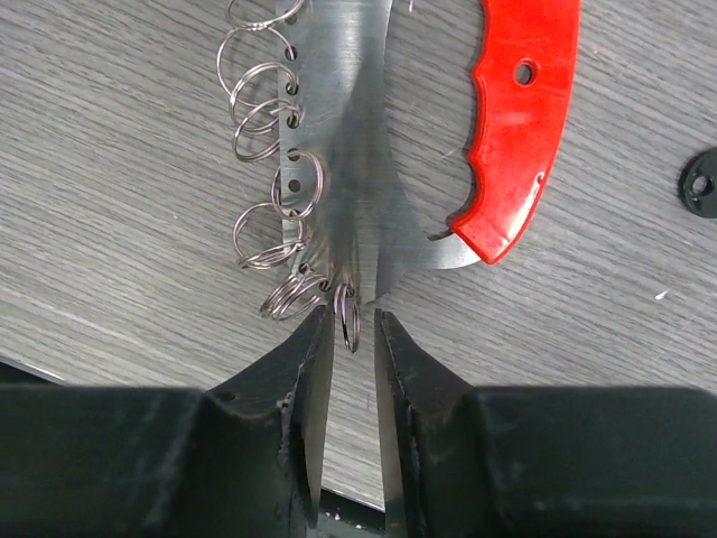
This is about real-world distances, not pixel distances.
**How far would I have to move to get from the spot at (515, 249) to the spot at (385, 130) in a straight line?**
Straight line: 5.9cm.

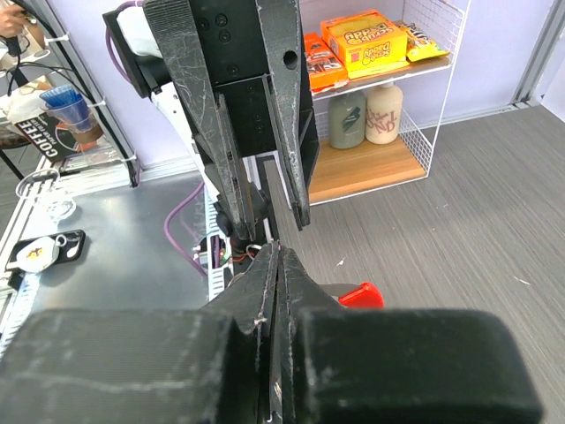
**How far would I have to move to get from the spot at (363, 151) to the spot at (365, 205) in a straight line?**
Straight line: 15.4cm.

